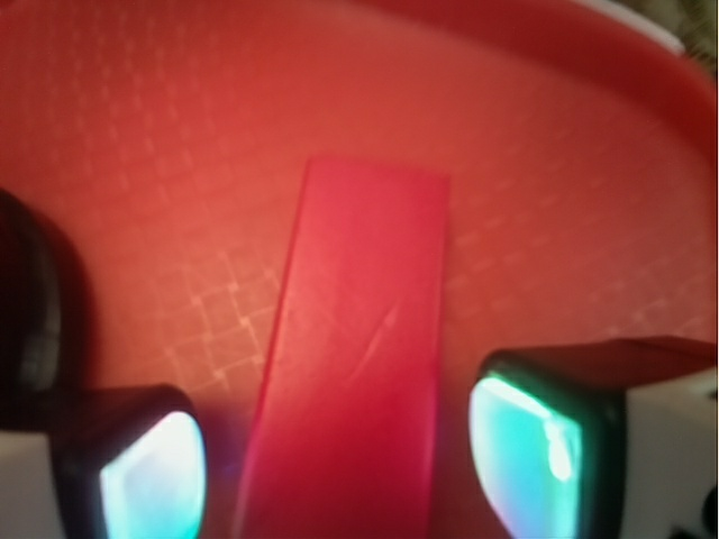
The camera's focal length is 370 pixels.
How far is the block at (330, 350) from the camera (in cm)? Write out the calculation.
True span ≈ 3.3 cm
Endpoints: (271, 346), (438, 359)
Span in pixels = sqrt((438 - 271)^2 + (359 - 346)^2) = 168 px
Distance from the camera = focal length * true span / span in pixels = 370 * 3.3 / 168 = 7.3 cm
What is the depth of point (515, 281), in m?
0.090
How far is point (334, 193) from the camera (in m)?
0.084
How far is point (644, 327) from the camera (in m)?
0.088
